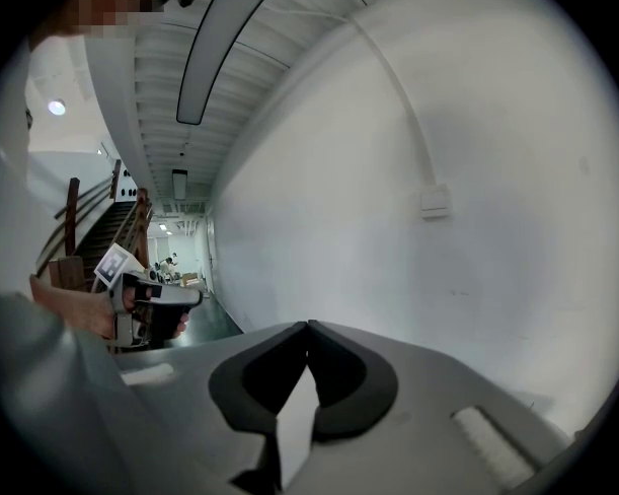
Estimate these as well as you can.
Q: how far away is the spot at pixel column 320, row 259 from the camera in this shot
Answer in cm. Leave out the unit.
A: 83.7
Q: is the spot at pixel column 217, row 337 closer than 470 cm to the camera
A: Yep
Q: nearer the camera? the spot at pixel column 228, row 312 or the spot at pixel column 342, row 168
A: spot at pixel column 342, row 168
